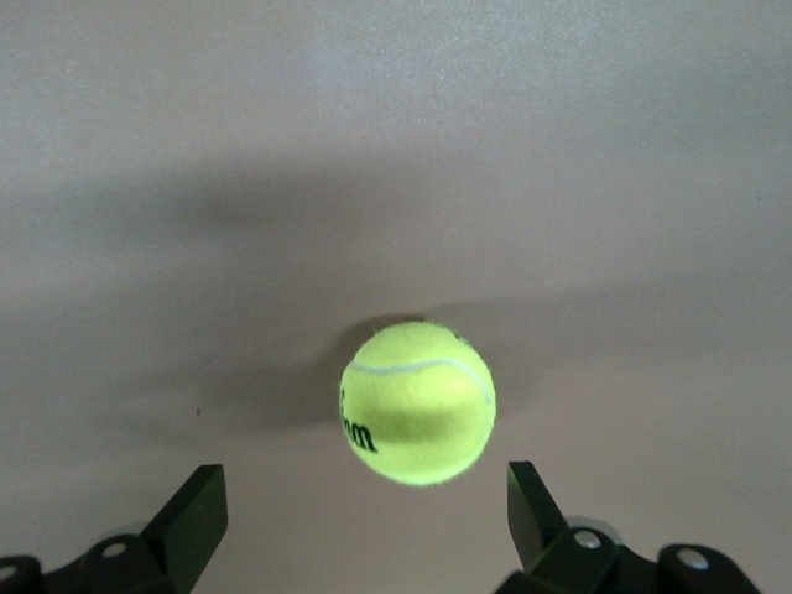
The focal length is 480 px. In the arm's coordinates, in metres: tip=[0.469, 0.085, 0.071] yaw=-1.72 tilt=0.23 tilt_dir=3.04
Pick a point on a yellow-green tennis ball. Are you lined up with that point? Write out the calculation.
Yellow-green tennis ball: at (416, 402)
Spot straight below the gripper: (369, 437)
Offset right in the image ≈ 0.018 m
Offset up in the image ≈ 0.015 m
Image right, in the arm's axes = (cos(yaw), sin(yaw)) = (cos(-1.72), sin(-1.72)) = (-0.149, -0.989)
Image up, in the arm's axes = (-sin(yaw), cos(yaw)) = (0.989, -0.149)
Move = offset right × image right + offset up × image up = 0.018 × (-0.149, -0.989) + 0.015 × (0.989, -0.149) = (0.012, -0.020) m
Goal = tip + move = (0.469, 0.085) + (0.012, -0.020) = (0.481, 0.065) m
Distance to move = √(0.012² + (-0.020)²) = 0.023 m
Lined up (within 0.02 m)? 0.023 ≥ 0.02, so no
